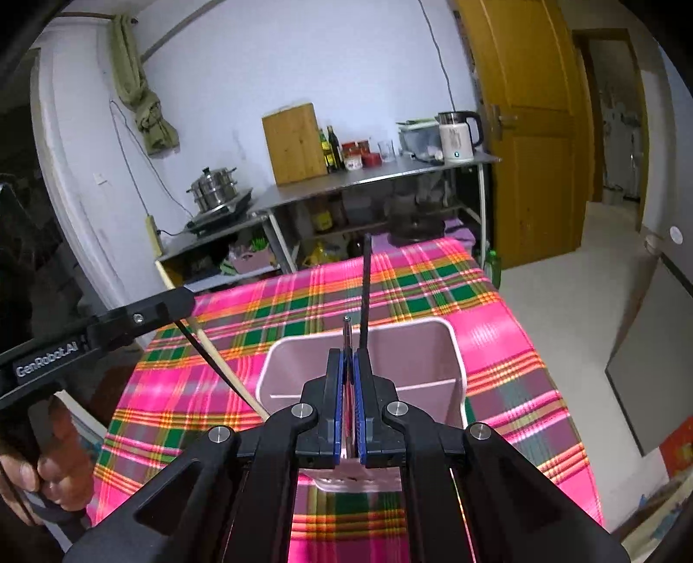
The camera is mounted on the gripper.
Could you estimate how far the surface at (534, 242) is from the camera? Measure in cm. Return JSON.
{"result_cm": 135.1}
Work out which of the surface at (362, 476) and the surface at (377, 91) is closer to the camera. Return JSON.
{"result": "surface at (362, 476)"}
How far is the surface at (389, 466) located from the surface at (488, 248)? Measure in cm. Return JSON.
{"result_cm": 151.7}
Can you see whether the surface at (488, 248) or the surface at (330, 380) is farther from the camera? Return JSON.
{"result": "surface at (488, 248)"}
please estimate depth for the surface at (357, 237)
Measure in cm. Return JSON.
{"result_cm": 161.2}
